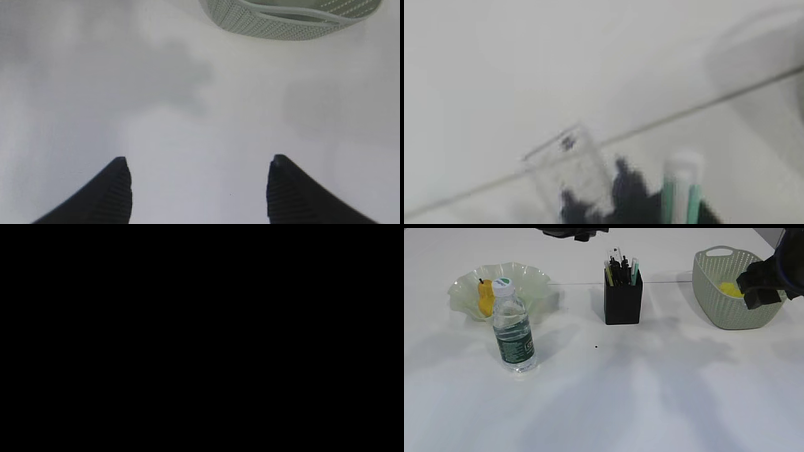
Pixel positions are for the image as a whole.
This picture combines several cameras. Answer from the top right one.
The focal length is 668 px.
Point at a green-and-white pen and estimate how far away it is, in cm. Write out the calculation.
Position in the image: (679, 204)
Edges: (662, 215), (698, 218)
Apparent span = sqrt((698 - 662)**2 + (218 - 215)**2) = 36 px
Actual span ~ 1.5 cm
Distance from the camera = focal length * actual span / apparent span = 668 * 1.5 / 36 = 27.8 cm
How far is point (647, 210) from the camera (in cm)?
26.6
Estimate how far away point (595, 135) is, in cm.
42.7
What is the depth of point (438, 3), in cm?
50.3
